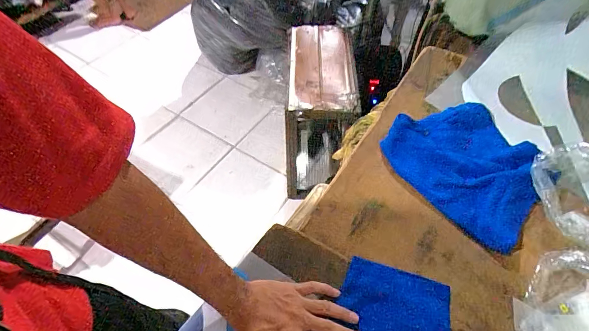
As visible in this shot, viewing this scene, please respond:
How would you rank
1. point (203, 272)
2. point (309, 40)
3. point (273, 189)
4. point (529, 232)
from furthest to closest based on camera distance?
1. point (273, 189)
2. point (309, 40)
3. point (529, 232)
4. point (203, 272)

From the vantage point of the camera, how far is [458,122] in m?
0.62

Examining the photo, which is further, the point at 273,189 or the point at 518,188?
the point at 273,189

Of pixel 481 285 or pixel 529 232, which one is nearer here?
pixel 481 285

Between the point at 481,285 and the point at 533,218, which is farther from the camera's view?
the point at 533,218

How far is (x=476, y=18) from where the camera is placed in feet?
2.61

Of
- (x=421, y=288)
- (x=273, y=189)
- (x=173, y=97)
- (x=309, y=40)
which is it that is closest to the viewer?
(x=421, y=288)

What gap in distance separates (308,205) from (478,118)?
14.63 inches

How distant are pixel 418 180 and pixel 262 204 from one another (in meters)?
1.04

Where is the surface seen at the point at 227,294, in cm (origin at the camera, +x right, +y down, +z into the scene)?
(-8.4, 16.4, 40.5)

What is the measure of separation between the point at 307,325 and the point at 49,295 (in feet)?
1.16

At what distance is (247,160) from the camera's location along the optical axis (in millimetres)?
1614

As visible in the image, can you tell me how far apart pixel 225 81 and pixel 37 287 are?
1.62 meters

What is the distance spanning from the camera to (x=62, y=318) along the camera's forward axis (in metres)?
0.44

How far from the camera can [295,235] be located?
53.0 centimetres

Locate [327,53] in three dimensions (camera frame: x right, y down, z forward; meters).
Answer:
(0.133, -0.455, 1.292)

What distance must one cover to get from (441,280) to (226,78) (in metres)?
1.70

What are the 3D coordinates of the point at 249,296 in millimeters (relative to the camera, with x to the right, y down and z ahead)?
(-61, 178, 433)

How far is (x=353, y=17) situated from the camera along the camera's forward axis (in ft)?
5.96

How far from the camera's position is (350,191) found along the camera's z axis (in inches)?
23.10

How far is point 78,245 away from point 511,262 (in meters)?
1.49

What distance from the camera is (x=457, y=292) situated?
498mm

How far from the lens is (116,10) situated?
2.22 metres
